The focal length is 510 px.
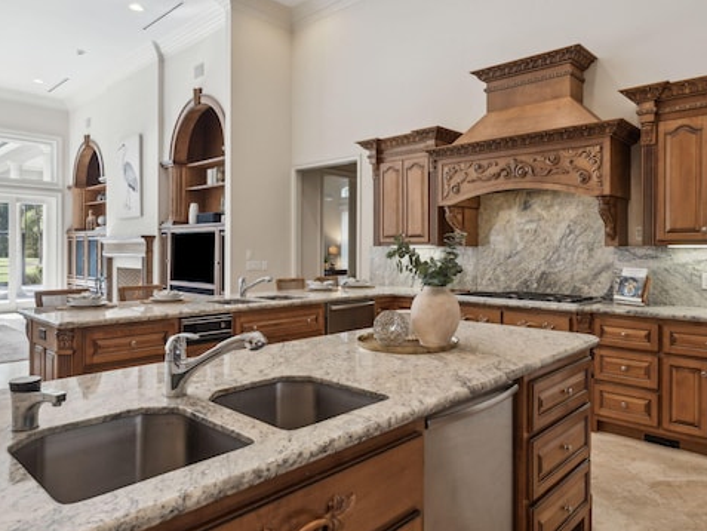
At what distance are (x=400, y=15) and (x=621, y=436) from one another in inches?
194

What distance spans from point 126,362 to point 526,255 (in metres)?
3.52

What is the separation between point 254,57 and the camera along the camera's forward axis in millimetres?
6602

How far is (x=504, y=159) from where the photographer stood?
14.5ft

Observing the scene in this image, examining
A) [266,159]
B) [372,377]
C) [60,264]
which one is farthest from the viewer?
[60,264]

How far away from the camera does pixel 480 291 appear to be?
16.5 ft

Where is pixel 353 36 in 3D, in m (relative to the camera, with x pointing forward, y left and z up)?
(6.34, -0.01, 2.86)

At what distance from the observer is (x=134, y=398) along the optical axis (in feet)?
4.76

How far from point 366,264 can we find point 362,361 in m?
4.31

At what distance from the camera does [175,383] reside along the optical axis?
1.45 metres

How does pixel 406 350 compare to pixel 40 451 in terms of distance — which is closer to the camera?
pixel 40 451

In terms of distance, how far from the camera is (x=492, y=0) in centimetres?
504

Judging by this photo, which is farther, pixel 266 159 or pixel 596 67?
pixel 266 159

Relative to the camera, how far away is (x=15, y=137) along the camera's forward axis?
10.4 meters

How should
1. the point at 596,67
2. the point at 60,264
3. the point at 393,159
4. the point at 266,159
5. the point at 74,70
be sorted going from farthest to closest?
the point at 60,264, the point at 74,70, the point at 266,159, the point at 393,159, the point at 596,67

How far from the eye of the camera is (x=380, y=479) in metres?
1.26

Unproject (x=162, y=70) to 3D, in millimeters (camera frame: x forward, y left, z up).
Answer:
(7851, 2900, 2969)

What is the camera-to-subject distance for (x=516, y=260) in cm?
486

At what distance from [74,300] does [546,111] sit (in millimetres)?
3921

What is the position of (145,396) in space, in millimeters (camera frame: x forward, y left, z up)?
(1463, 588, -373)

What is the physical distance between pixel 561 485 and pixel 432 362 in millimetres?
852

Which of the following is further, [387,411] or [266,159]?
[266,159]

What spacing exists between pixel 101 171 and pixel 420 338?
30.2 feet
